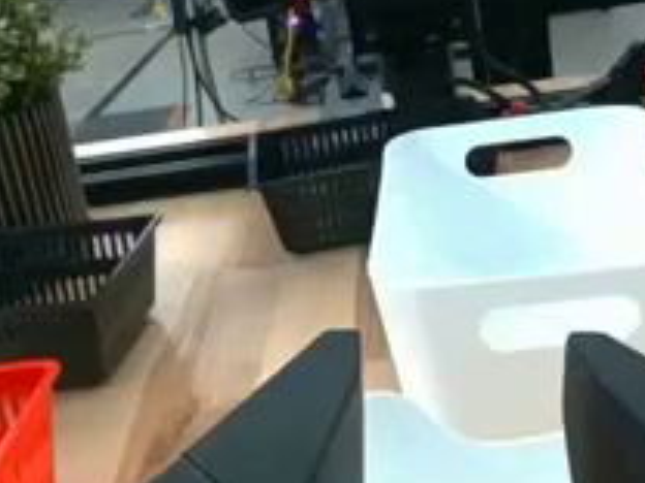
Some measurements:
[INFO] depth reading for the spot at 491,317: 38.6cm
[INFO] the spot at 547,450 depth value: 36.6cm
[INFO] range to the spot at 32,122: 63.3cm
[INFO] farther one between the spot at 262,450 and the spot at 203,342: the spot at 203,342
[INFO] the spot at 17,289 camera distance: 64.8cm
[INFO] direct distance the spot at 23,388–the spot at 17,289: 18.0cm
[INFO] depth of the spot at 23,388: 48.0cm
